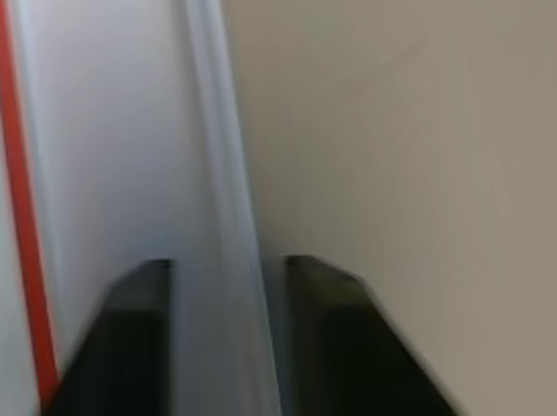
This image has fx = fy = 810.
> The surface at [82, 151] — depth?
0.143m.
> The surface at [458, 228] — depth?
0.139m.
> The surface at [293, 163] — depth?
0.141m.
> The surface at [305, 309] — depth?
0.109m.
